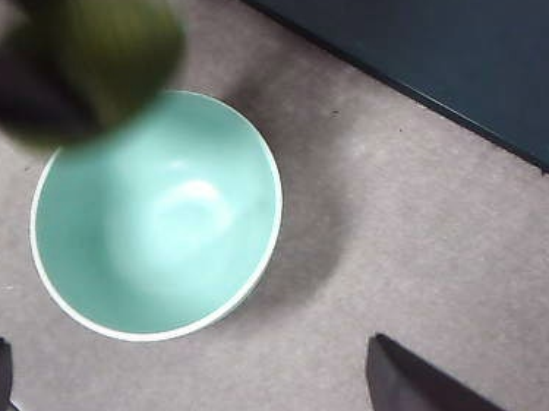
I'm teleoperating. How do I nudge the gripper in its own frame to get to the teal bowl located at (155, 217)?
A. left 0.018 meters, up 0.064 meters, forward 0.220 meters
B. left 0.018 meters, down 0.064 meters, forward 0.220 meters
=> B
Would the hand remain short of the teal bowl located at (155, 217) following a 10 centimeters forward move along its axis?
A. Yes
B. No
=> A
